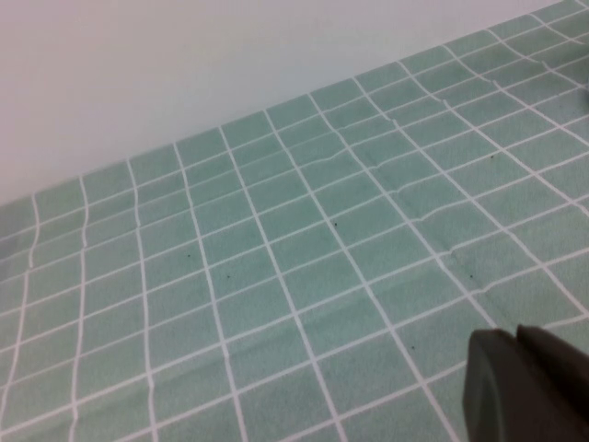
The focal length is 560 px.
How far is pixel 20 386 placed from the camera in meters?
0.358

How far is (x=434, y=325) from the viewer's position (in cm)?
31.3

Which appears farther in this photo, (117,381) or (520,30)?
(520,30)

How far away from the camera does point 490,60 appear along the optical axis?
0.527 meters

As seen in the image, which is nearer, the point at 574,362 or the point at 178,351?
the point at 574,362

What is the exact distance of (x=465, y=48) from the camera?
557mm

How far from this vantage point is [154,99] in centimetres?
53.0

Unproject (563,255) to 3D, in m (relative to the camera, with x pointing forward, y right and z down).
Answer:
(0.327, 0.155, 0.017)

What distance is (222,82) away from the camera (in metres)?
0.537

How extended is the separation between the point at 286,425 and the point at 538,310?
14.7cm

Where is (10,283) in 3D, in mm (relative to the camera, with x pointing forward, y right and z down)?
(447, -227, 45)

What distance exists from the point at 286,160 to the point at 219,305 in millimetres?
165

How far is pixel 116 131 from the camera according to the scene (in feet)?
1.770

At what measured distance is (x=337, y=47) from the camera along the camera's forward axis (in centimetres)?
54.6

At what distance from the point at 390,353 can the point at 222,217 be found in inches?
7.61

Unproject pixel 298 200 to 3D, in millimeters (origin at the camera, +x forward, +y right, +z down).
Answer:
(437, 1, -21)

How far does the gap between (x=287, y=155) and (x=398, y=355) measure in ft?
0.785

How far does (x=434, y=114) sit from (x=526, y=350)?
40.5 cm

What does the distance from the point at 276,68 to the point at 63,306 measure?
29.1 centimetres

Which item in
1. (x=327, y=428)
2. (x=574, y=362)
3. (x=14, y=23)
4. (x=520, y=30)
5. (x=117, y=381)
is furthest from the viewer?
(x=520, y=30)

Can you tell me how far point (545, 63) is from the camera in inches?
19.66

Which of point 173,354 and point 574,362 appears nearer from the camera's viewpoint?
point 574,362

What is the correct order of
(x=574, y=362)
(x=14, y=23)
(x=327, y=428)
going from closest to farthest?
(x=574, y=362)
(x=327, y=428)
(x=14, y=23)
